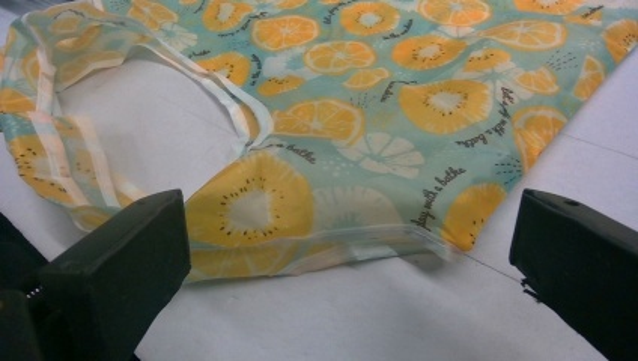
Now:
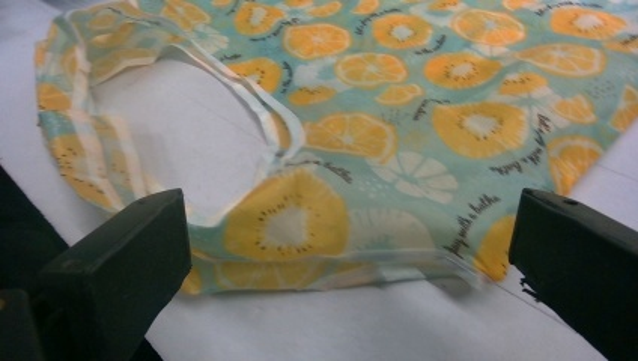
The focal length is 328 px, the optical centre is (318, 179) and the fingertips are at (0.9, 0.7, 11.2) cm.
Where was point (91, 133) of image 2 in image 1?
[52, 133]
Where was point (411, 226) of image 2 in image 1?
[376, 202]
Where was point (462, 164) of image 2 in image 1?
[429, 140]
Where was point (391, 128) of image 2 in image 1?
[359, 111]
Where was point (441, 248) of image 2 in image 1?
[409, 222]
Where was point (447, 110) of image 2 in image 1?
[414, 90]
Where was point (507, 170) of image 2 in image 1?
[473, 143]
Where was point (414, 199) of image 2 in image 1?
[379, 175]
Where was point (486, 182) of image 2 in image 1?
[452, 156]
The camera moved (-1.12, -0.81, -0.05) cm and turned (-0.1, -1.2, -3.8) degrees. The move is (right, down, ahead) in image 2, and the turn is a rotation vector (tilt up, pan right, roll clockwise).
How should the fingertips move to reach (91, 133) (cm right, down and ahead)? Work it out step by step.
Match in image 1: (52, 133)
Lens distortion: small
Without the rotation = (52, 133) rotated by (0.1, 1.2, 3.8) degrees = (67, 116)
Parallax in x = 67 - 91 = -24 px
Pixels from centre = 67 - 318 = -251 px
Depth = (focal length * move right - pixels from centre * move ahead) / parallax = (328 * (-1.12) - (-251) * (-0.05)) / (-24) = (-367.36 - 12.55) / (-24) = -379.91 / (-24) = 15.8 cm
Right of the camera ≈ -11.1 cm
Down from the camera ≈ -2.3 cm
From the fingertips = (right, down, depth) - fingertips = (-11.1, -2.3, 15.8) - (0.9, 0.7, 11.2) = (-12.0, -3.0, 4.6) cm
Between the fingers? no
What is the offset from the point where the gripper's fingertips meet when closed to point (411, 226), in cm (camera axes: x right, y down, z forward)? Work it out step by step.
Match in image 1: (376, 202)
Lens distortion: small
Without the rotation = (376, 202) rotated by (0.1, 1.2, 3.8) degrees = (381, 206)
Parallax in x = 381 - 411 = -30 px
Pixels from centre = 381 - 318 = 63 px
Depth = (focal length * move right - pixels from centre * move ahead) / parallax = (328 * (-1.12) - 63 * (-0.05)) / (-30) = (-367.36 - (-3.15)) / (-30) = -364.21 / (-30) = 12.1 cm
Right of the camera = (x - centre x) * depth / focal length = (411 - 318) * 12.1 / 328 = 3.4 cm
Down from the camera = (y - centre y) * depth / focal length = (226 - 179) * 12.1 / 328 = 1.7 cm
From the fingertips = (right, down, depth) - fingertips = (3.4, 1.7, 12.1) - (0.9, 0.7, 11.2) = (2.5, 1.0, 0.9) cm
Between the fingers? maybe
